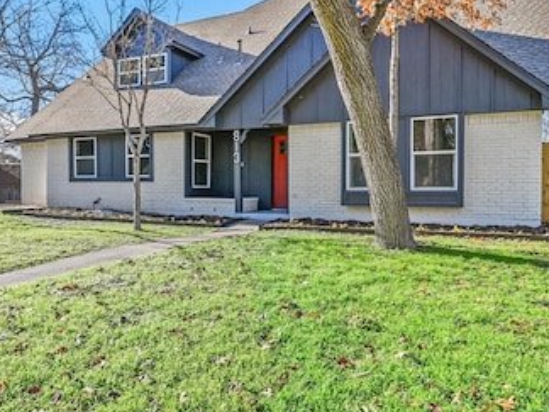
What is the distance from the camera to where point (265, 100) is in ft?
46.5

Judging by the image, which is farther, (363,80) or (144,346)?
(363,80)

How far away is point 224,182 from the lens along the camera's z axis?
16.5 m

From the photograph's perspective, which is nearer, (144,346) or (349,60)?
(144,346)

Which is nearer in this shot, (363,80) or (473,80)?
(363,80)

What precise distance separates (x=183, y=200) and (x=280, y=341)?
11.9 m

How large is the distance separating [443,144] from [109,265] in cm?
786

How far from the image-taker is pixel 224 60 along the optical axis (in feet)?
57.1

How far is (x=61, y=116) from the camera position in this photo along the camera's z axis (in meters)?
18.2

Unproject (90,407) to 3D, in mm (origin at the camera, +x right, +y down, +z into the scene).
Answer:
(-1215, 1314, 3537)

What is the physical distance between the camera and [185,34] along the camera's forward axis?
18919 mm

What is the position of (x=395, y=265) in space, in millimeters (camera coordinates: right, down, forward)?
(1540, 741, 7097)

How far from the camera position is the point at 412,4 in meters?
10.7

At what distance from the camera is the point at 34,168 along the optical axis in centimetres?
1973

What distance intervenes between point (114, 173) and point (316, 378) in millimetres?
14433

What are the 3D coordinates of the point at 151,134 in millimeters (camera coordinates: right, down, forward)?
(-3831, -2230, 16190)

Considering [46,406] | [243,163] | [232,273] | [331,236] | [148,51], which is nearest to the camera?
[46,406]

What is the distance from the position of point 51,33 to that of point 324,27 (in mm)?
24784

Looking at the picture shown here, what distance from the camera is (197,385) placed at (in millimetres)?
3758

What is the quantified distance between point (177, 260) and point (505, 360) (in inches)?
195

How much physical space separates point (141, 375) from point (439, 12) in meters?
9.60

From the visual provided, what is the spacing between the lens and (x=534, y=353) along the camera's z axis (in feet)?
13.7

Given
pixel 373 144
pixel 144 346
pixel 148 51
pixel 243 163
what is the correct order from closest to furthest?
pixel 144 346, pixel 373 144, pixel 148 51, pixel 243 163
